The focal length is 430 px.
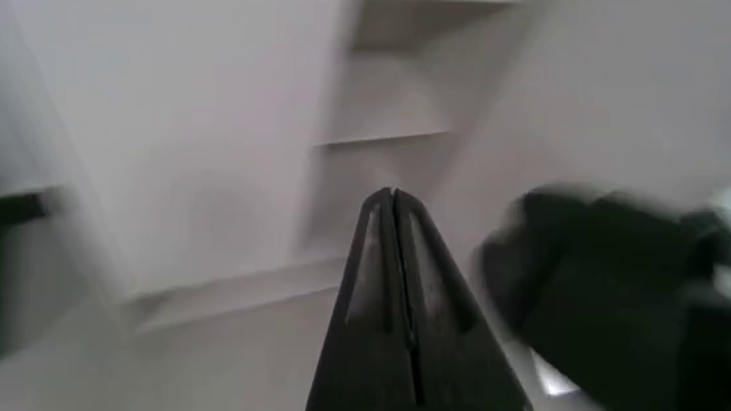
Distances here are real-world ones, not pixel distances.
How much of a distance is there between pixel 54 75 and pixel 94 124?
5.4 centimetres

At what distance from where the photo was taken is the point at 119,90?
38.3cm

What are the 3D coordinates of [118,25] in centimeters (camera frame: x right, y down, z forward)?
(-20.2, -14.7, 34.8)

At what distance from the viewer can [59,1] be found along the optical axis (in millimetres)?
321

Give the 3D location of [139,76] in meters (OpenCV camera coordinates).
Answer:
(-0.204, -0.116, 0.382)

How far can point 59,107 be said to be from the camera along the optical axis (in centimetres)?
37.2

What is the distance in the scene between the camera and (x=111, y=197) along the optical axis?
1.506 feet

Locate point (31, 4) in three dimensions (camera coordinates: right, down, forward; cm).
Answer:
(-24.8, -14.9, 31.5)

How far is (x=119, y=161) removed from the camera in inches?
16.99

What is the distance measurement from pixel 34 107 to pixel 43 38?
65mm

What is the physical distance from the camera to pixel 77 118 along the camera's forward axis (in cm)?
38.5

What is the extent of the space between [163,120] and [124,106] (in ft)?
0.120

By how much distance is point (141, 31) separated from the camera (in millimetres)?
358

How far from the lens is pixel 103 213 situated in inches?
18.35

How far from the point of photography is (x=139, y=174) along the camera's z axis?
451mm
